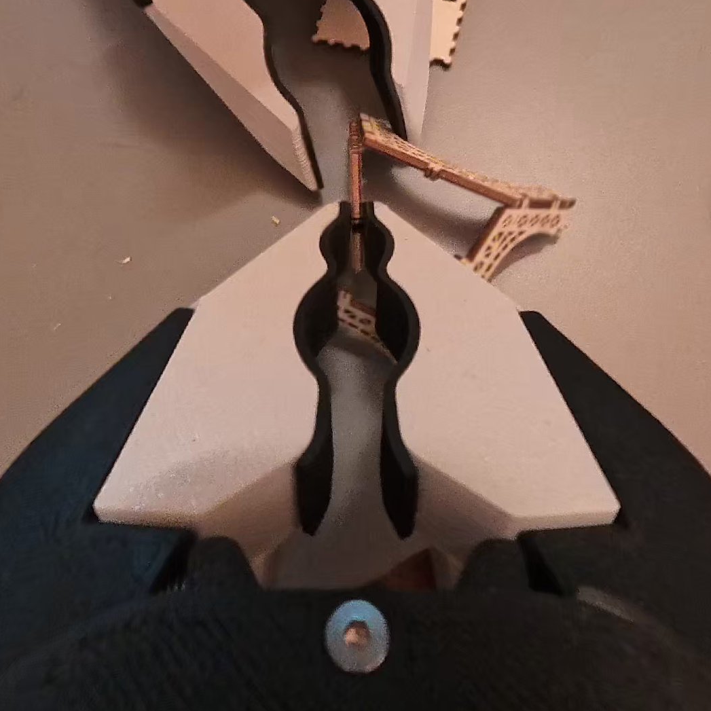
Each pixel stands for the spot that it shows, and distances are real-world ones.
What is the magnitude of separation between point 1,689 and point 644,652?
0.183ft

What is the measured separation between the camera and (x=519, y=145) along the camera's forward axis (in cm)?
15.9

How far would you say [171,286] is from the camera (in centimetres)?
17.0

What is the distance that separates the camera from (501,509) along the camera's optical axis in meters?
0.069

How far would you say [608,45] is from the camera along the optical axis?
155 mm

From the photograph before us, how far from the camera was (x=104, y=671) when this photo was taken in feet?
0.175

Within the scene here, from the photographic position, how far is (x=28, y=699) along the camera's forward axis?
5.2 cm

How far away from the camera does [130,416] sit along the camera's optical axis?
3.07 inches

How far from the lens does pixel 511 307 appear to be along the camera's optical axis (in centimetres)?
9.5

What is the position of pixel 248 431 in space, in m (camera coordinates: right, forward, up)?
(-0.014, 0.076, -0.009)

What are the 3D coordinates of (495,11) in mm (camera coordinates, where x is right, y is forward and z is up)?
(46, 159, 112)

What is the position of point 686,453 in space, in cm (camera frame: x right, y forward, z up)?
(4.3, 7.4, -1.1)

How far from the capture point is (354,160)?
0.494 ft
